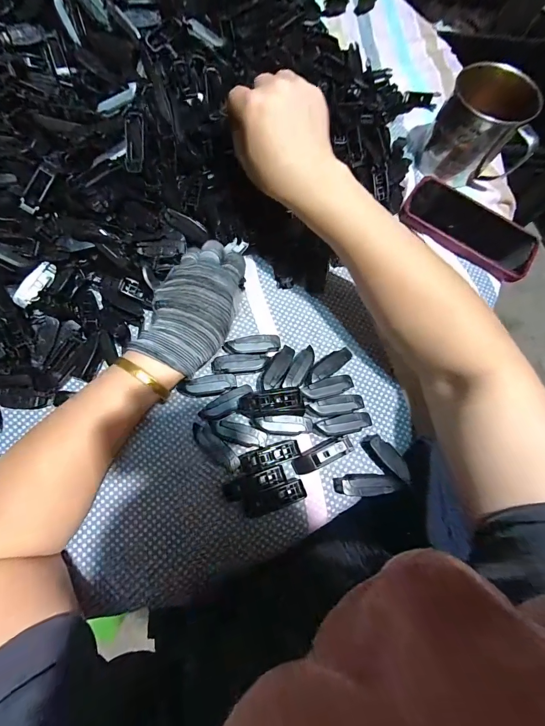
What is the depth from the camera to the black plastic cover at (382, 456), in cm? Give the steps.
Opposite edges: (365, 437), (410, 481)
Physical size across the line of sight ≈ 5.9 cm
Size in the image = √((410 − 365)² + (481 − 437)²) = 63 px
Focal length ≈ 320 px
Depth = focal length × physical size / size in the image = 320 × 5.9 / 63 = 30.0 cm
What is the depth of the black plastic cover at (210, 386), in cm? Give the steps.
Opposite edges: (177, 389), (236, 382)
Physical size across the line of sight ≈ 5.8 cm
Size in the image = √((236 − 177)² + (389 − 382)²) = 59 px
Depth = focal length × physical size / size in the image = 320 × 5.8 / 59 = 31.5 cm
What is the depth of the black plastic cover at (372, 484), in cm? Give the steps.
Opposite edges: (333, 487), (402, 485)
Physical size across the line of sight ≈ 6.2 cm
Size in the image = √((402 − 333)² + (487 − 485)²) = 69 px
Depth = focal length × physical size / size in the image = 320 × 6.2 / 69 = 28.8 cm
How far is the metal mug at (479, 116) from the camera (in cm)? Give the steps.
Opposite edges: (517, 69), (452, 187)
Physical size across the line of sight ≈ 16.2 cm
Size in the image = √((517 − 452)² + (187 − 69)²) = 135 px
Depth = focal length × physical size / size in the image = 320 × 16.2 / 135 = 38.4 cm
